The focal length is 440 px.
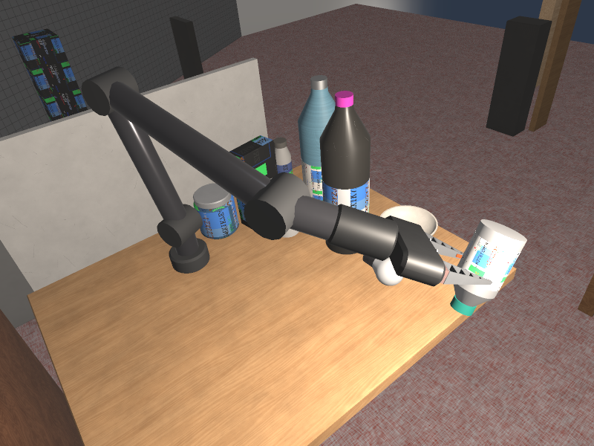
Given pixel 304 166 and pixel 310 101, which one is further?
pixel 304 166

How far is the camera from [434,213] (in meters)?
2.383

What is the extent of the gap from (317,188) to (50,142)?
2.016 feet

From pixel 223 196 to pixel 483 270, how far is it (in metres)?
0.536

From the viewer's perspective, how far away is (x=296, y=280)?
825mm

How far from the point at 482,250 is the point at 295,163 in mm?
2447

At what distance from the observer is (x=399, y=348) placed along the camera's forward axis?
68.9 centimetres

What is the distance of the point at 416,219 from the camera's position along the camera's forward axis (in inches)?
36.19

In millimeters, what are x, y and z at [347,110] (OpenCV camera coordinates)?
(82, -183, 713)

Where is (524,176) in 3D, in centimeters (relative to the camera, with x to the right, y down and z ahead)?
(134.2, -27.4, 258.7)

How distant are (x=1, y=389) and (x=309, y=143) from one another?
60.6 cm

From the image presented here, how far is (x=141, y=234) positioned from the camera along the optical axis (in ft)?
4.064

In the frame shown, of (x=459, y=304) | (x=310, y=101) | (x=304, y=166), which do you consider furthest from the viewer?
(x=304, y=166)

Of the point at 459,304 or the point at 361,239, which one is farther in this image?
the point at 459,304

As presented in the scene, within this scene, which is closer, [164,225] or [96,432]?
[96,432]

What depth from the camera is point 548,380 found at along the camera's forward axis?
157.6cm

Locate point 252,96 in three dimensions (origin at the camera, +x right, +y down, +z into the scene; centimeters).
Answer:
(-12.7, -36.4, 126.1)

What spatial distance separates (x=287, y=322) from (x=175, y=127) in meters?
0.366

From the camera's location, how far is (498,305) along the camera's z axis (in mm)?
1859

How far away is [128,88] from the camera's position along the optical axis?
0.670 m

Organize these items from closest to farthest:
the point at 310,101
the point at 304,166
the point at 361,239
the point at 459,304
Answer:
the point at 361,239, the point at 459,304, the point at 310,101, the point at 304,166

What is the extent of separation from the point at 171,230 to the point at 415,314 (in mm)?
454

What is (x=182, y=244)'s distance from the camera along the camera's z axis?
0.835 metres
